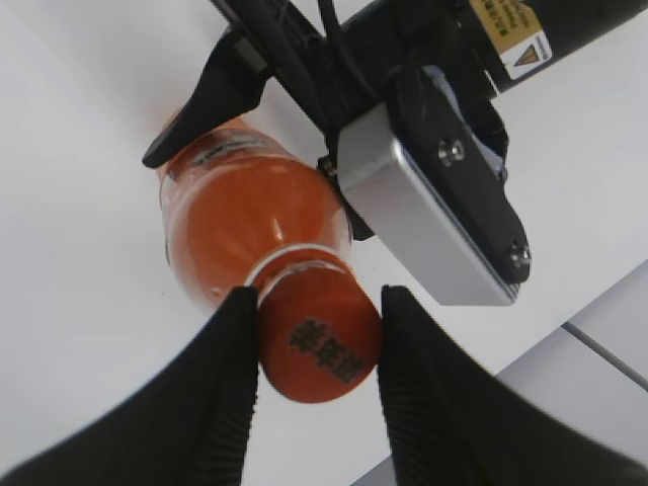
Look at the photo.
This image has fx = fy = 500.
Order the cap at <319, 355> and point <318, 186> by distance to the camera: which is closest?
The cap at <319, 355>.
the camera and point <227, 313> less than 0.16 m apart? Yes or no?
Yes.
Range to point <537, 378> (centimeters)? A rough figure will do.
53 cm.
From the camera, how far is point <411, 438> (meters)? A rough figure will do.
0.09 m.
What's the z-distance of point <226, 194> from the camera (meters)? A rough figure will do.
0.15 m.
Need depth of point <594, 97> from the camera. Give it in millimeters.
436 mm.
